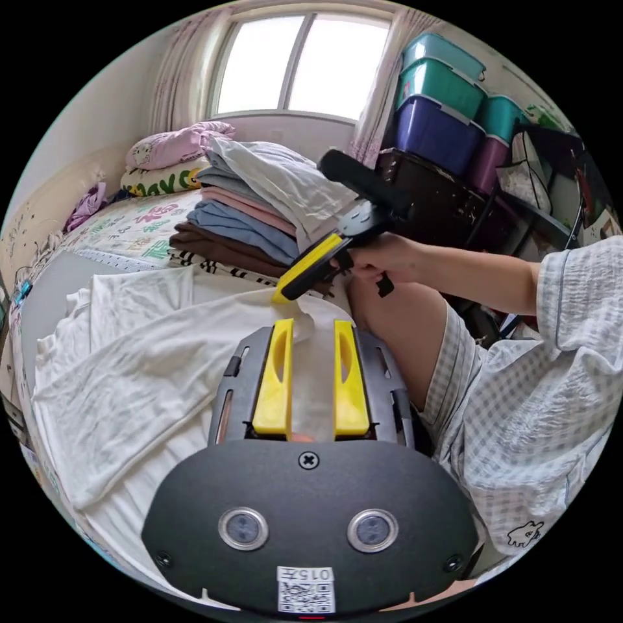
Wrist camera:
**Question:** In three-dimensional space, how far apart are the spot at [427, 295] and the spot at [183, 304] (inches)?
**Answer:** 17.0 inches

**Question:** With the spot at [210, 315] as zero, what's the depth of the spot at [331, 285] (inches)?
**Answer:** 4.3 inches

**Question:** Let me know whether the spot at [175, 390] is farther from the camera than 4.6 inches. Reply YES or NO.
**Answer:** YES

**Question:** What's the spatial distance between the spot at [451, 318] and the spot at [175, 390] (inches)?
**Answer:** 18.0 inches

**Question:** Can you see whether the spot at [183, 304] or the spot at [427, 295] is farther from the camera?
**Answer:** The spot at [427, 295]

